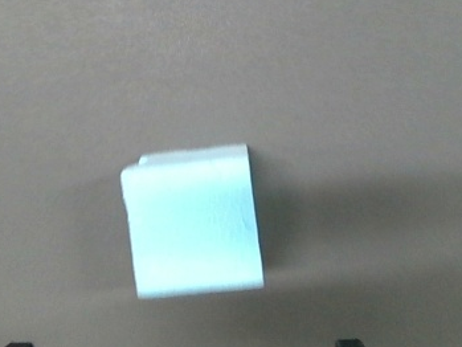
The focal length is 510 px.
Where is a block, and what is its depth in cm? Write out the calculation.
Location: (187, 198)
Endpoints: (130, 230), (254, 214)
Apparent span = sqrt((254 - 130)^2 + (230 - 214)^2) = 125 px
Actual span: about 5.4 cm
Distance = focal length * actual span / apparent span = 510 * 5.4 / 125 = 22.0 cm
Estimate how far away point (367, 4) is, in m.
0.271
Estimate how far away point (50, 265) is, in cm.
29.5
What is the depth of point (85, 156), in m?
0.286
